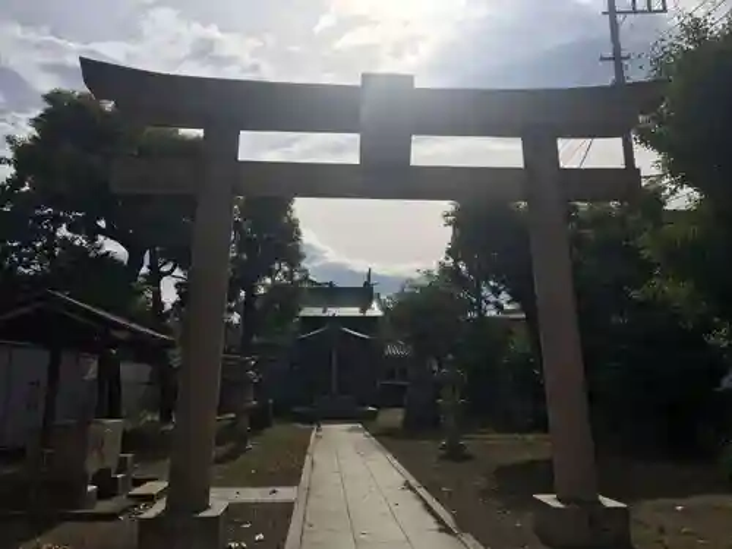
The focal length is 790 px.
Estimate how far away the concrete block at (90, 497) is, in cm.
1040.6
